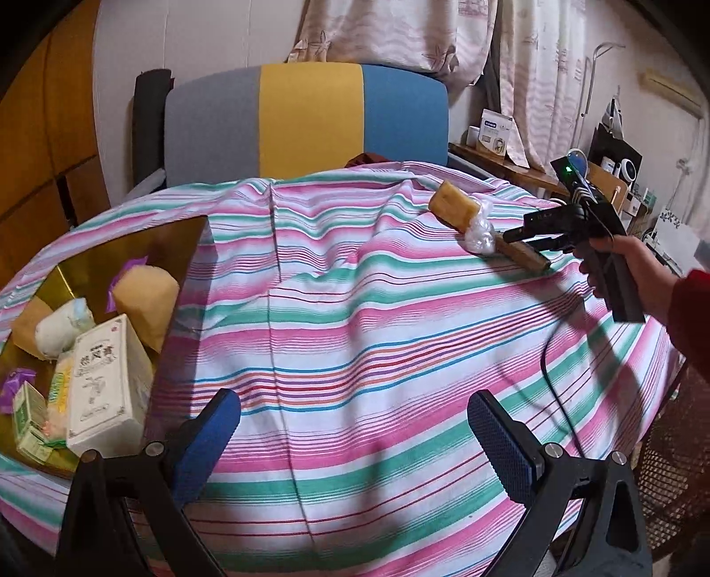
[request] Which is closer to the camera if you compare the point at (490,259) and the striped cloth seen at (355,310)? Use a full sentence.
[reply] Between the point at (490,259) and the striped cloth seen at (355,310), the one closer to the camera is the striped cloth seen at (355,310).
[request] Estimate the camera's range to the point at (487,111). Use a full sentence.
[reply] The z-distance from the camera to the point at (487,111) is 0.93 m.
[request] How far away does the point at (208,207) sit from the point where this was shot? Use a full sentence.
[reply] Along the camera's viewing axis, the point at (208,207) is 0.38 m out.
